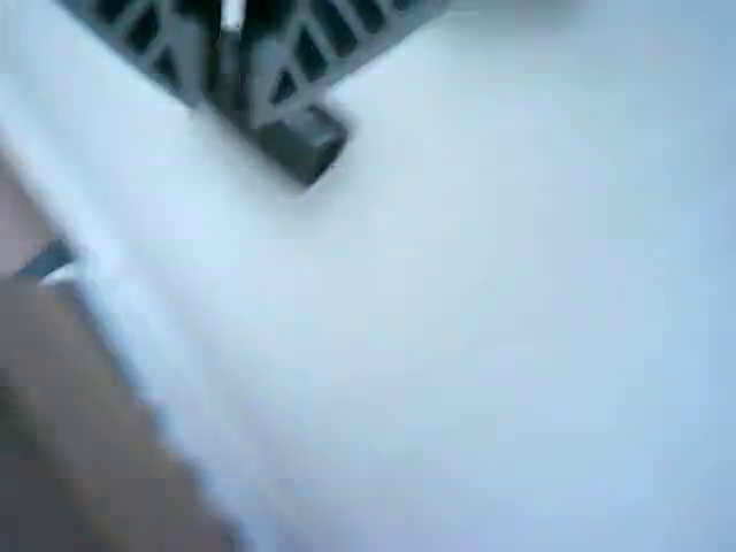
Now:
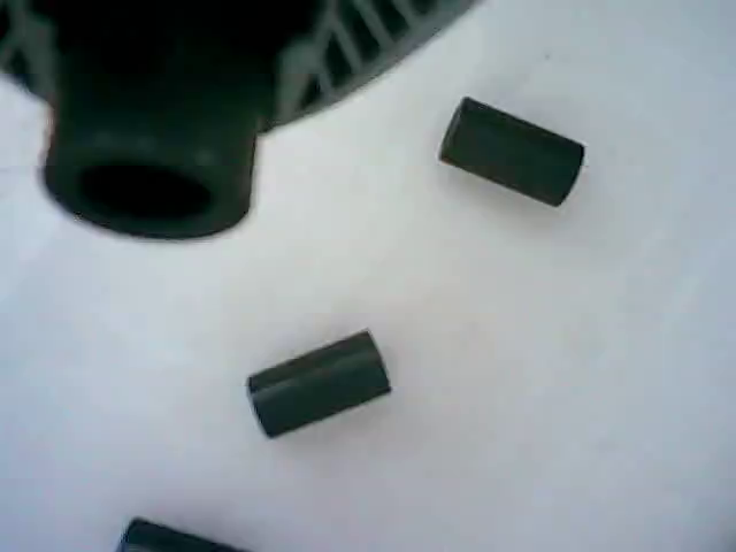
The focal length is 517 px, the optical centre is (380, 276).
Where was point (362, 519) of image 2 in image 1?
out of view
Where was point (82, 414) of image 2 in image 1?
out of view
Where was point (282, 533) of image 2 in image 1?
out of view
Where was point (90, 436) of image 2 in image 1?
out of view
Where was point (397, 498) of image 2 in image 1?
out of view
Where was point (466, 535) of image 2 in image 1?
out of view
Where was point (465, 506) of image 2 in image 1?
out of view
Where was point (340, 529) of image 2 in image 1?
out of view
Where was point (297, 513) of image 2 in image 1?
out of view
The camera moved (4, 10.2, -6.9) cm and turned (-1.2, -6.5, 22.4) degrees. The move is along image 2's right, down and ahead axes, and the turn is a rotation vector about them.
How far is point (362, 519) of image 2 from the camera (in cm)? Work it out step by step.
In image 1: out of view, so can't triangulate
Estimated depth ≈ 29.9 cm
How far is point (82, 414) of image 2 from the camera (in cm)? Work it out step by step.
In image 1: out of view, so can't triangulate
Estimated depth ≈ 29.0 cm
